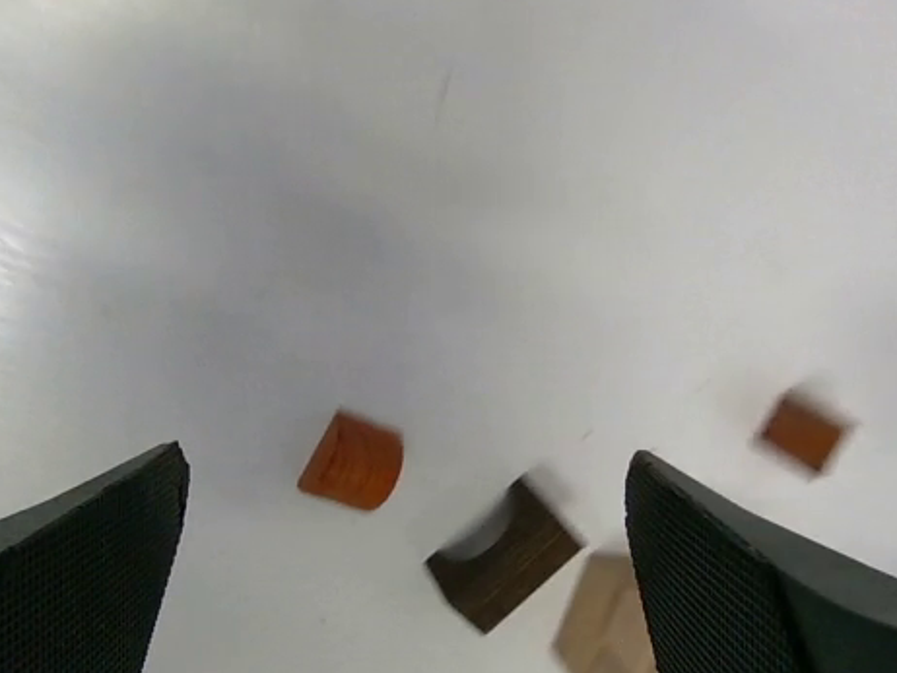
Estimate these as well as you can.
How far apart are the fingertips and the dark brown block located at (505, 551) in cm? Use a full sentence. The dark brown block located at (505, 551) is located 18.3 centimeters from the end effector's fingertips.
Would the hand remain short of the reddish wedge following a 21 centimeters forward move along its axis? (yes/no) No.
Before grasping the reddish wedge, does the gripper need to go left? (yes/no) No.
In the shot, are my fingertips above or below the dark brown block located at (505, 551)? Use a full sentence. In the shot, the fingertips are above the dark brown block located at (505, 551).
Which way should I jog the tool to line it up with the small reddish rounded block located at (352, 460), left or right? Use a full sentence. Relative to the gripper, the small reddish rounded block located at (352, 460) is on the left.
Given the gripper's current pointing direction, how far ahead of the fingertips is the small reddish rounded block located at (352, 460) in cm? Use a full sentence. In the pointing direction, the distance still to close between the jaws and the small reddish rounded block located at (352, 460) is 7.7 centimeters.
